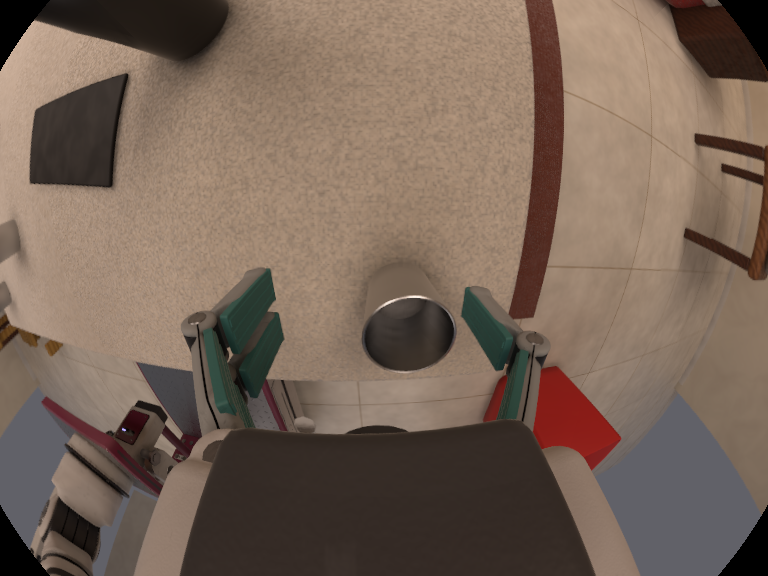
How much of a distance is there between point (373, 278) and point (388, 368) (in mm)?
83

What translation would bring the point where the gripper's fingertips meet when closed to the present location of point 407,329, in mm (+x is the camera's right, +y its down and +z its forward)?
(29, 28, 117)

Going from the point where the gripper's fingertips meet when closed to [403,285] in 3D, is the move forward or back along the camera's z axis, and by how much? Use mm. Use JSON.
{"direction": "forward", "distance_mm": 60}

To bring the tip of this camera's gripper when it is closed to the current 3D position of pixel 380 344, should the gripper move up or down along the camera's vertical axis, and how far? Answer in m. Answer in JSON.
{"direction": "down", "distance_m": 0.036}

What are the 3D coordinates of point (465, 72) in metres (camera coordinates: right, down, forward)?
(0.072, -0.190, 0.172)

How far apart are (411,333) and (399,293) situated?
0.075m

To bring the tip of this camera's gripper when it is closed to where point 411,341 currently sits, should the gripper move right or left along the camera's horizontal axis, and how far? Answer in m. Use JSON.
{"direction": "right", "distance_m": 0.031}

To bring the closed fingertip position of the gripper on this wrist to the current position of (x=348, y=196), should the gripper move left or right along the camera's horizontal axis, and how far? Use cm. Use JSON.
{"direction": "left", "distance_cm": 2.4}

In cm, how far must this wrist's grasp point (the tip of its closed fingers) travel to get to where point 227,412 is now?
8.9

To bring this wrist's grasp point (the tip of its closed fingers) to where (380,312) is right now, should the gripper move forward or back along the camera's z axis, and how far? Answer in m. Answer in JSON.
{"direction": "forward", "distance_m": 0.129}

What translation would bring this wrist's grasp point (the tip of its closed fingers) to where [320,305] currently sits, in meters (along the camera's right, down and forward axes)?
(-0.058, 0.006, 0.132)

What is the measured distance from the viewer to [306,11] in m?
0.136

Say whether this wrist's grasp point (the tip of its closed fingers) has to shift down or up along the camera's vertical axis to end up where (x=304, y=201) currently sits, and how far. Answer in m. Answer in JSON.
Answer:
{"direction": "up", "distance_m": 0.088}

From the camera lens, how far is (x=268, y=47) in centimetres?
15.0

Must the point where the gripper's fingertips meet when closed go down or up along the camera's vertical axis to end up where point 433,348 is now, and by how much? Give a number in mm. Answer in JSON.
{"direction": "down", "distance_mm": 38}

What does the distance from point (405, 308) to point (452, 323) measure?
0.256 feet

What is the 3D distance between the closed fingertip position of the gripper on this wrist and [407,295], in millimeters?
49

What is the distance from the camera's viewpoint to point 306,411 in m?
1.029

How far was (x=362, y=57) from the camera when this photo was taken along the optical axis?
0.539 feet

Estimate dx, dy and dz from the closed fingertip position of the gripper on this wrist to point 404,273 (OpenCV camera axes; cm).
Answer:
(2.3, -2.4, 8.4)
